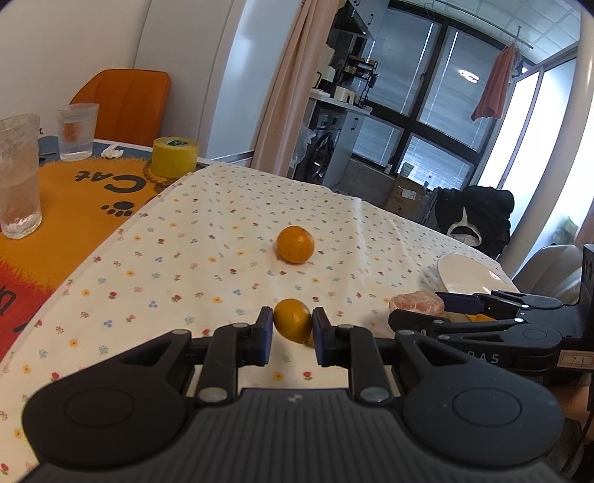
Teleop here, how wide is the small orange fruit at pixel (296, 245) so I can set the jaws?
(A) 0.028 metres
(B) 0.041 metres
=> B
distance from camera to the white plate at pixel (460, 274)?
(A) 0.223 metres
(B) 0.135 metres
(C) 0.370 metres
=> C
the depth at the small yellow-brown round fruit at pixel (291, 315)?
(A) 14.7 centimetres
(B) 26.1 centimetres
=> A
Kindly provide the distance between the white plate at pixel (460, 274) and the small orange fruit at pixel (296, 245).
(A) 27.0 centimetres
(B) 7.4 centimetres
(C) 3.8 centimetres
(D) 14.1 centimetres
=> A
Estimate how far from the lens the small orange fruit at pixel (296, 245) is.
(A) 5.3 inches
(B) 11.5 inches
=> B
